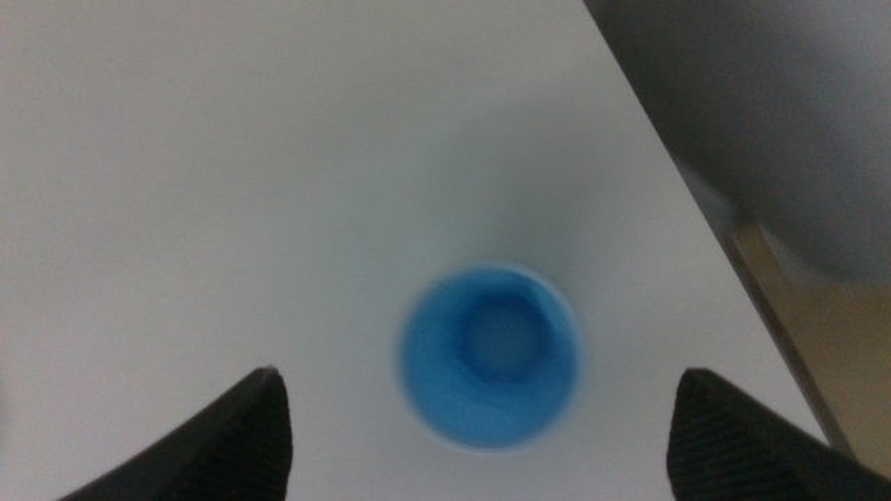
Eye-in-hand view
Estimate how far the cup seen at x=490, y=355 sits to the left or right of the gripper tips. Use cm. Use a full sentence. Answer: The lateral offset of the cup seen at x=490, y=355 from the gripper fingertips is 1.6 cm to the right.
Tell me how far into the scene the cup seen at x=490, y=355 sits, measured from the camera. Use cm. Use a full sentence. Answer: The cup seen at x=490, y=355 has a depth from the camera of 30.0 cm.
